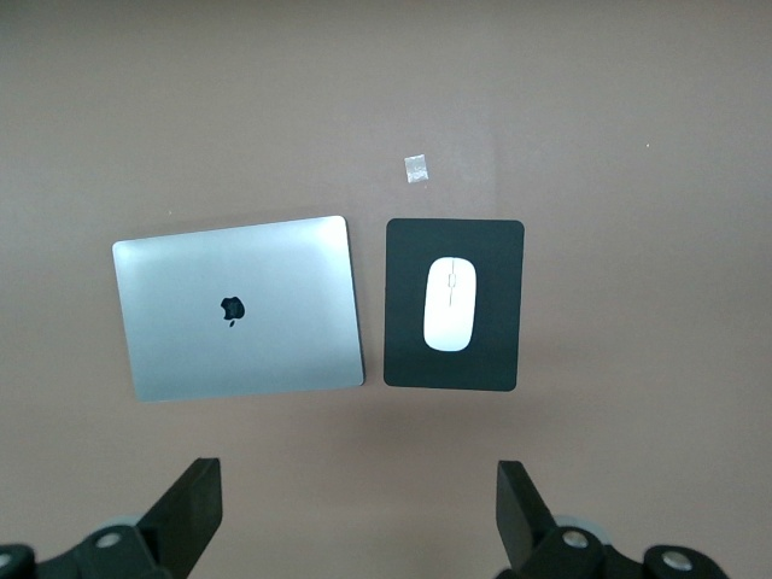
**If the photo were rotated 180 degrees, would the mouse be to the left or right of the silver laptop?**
left

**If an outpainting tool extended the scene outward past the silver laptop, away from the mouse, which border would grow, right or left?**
left

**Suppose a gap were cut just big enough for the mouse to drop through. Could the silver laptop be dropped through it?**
no

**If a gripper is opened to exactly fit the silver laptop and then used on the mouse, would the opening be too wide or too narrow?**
too wide

